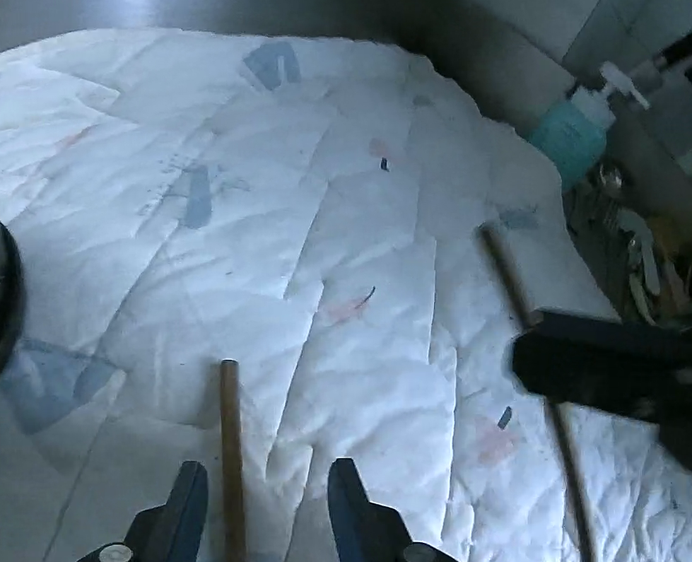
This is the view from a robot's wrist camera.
- the point at (x=277, y=336) z distance from camera: 17.7 centimetres
- depth to the point at (x=489, y=268): 26.6 centimetres
- the point at (x=162, y=371) z distance from camera: 14.8 centimetres
- the point at (x=413, y=253) depth (from camera): 24.5 centimetres
- the point at (x=492, y=309) z distance from camera: 24.2 centimetres
